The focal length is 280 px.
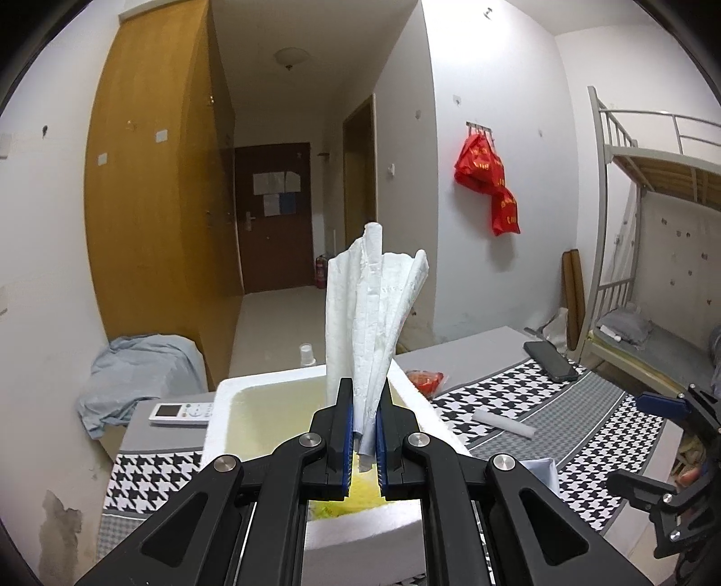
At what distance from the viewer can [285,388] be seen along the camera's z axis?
0.244 metres

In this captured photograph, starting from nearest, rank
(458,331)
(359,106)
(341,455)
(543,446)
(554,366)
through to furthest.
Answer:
(341,455) < (543,446) < (554,366) < (458,331) < (359,106)

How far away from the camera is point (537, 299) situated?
187.9 cm

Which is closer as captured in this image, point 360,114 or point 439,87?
point 439,87

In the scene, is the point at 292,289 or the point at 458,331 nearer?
the point at 458,331

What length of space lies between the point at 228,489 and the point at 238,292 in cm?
337.5

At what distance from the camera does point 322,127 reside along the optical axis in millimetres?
3243

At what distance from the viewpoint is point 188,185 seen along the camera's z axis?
1.136 m

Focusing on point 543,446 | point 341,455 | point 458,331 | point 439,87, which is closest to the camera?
point 341,455

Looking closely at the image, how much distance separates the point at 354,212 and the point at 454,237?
1.542 metres

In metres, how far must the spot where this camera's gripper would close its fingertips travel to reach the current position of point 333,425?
0.044

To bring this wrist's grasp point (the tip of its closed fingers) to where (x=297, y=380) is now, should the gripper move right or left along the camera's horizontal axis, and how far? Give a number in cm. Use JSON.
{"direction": "left", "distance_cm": 6.0}

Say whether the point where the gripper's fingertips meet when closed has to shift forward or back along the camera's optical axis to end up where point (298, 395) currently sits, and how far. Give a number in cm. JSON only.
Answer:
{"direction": "forward", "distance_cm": 11.9}

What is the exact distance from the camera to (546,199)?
160.0 centimetres

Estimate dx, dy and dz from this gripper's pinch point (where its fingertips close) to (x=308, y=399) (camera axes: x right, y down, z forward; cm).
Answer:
(-5.1, 4.7, 12.3)

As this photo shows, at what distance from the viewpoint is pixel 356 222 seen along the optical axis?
9.024ft

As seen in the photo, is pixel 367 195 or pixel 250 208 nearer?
pixel 367 195

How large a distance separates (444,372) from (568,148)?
2412 millimetres

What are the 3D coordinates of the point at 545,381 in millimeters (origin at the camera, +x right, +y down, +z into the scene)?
(375, 138, 467)

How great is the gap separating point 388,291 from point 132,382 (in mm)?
1220

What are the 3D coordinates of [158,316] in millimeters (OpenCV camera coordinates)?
(-1033, 15, 1127)

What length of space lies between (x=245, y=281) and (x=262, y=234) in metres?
0.689

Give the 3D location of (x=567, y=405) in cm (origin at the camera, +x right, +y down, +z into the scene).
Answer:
(37.6, 16.9, 38.7)

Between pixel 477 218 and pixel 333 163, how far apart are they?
7.130 feet

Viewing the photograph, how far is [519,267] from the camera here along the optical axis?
1.688m

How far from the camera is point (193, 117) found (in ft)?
3.356

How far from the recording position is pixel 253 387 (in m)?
0.235
